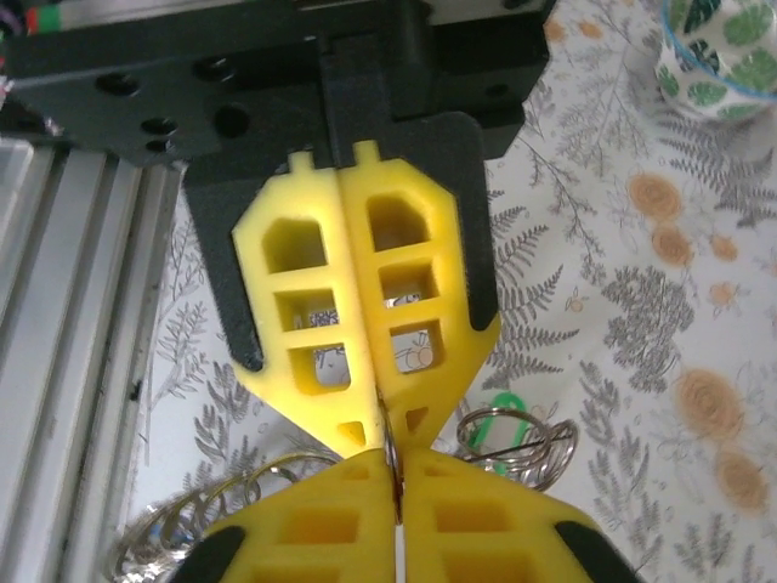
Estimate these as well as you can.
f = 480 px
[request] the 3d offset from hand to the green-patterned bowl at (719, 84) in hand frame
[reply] Right: 8.8 inches, up: 2.5 inches and forward: 10.8 inches.
